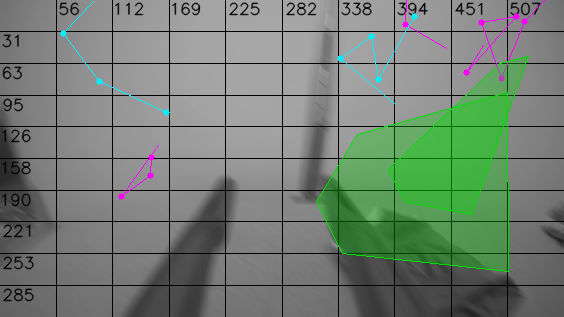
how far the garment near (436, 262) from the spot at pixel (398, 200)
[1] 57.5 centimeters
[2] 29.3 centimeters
[1] 57.5 centimeters
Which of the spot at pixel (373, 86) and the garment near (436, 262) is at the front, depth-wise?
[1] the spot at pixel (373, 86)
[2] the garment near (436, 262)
[2] the garment near (436, 262)
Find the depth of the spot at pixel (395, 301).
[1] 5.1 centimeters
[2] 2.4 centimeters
[1] 5.1 centimeters
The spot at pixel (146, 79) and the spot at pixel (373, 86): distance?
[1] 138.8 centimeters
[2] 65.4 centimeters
[2] 65.4 centimeters
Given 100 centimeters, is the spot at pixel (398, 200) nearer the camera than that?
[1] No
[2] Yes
[2] Yes
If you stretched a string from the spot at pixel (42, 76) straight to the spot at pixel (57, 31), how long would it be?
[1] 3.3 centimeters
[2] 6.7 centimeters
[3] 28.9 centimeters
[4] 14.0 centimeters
[4] 14.0 centimeters
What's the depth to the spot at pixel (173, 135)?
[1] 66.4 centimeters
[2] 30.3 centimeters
[1] 66.4 centimeters
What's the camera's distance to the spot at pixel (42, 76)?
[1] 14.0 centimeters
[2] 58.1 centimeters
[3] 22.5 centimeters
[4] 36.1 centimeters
[2] 58.1 centimeters
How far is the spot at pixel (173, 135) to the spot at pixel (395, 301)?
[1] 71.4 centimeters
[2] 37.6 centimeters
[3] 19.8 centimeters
[1] 71.4 centimeters
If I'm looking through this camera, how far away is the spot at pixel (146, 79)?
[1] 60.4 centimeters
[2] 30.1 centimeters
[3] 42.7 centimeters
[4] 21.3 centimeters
[1] 60.4 centimeters
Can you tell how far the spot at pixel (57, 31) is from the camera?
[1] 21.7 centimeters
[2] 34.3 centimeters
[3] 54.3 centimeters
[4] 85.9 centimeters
[3] 54.3 centimeters
